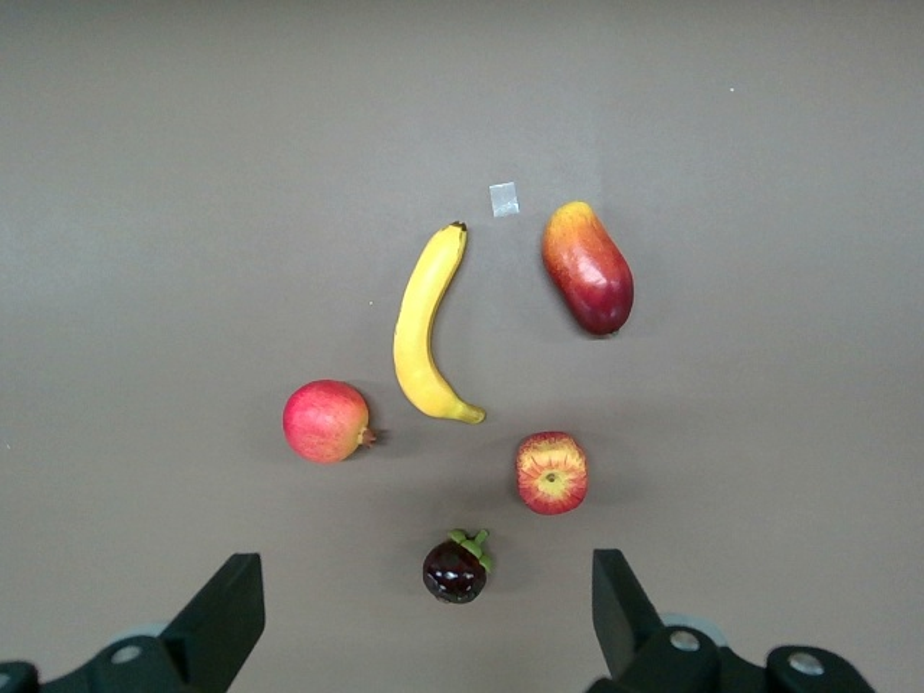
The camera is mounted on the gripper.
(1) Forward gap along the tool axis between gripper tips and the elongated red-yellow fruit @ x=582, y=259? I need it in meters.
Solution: About 0.325 m
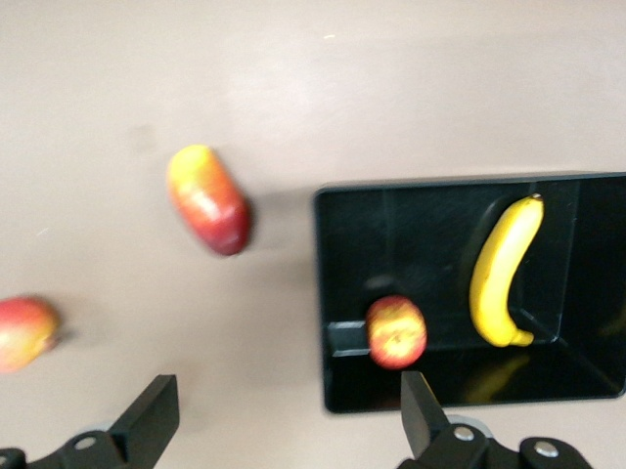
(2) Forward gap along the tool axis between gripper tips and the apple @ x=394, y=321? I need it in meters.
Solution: About 0.253 m
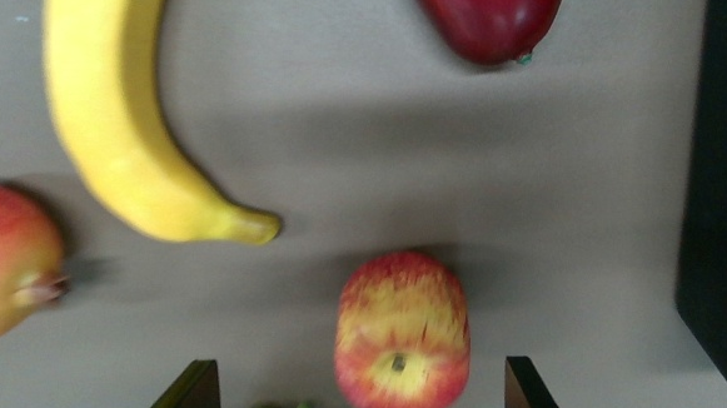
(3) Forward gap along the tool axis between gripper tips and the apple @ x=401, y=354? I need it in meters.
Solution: About 0.046 m
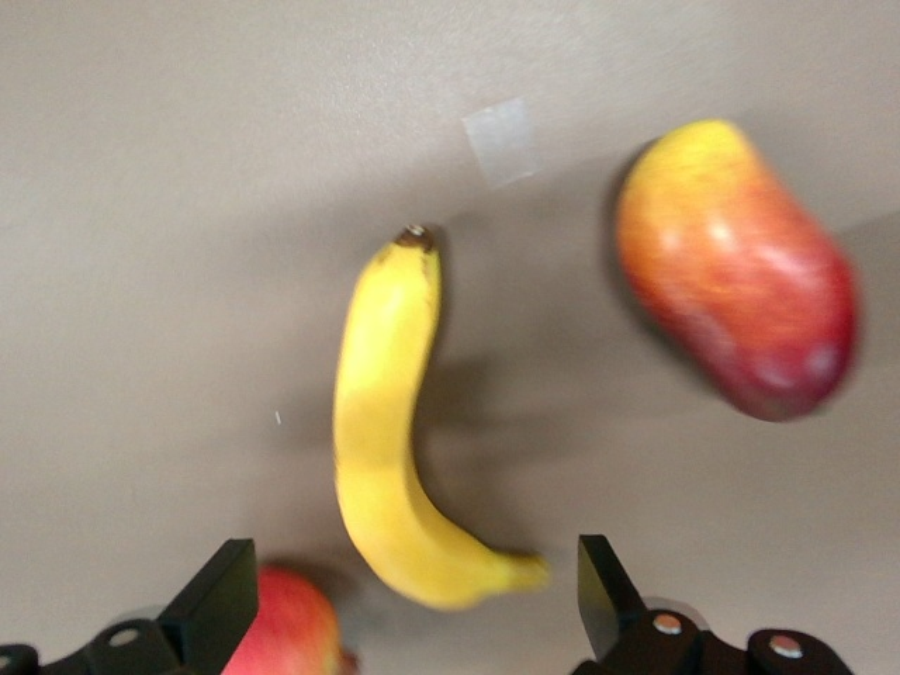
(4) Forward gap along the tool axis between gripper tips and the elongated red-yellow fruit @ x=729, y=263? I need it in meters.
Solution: About 0.019 m
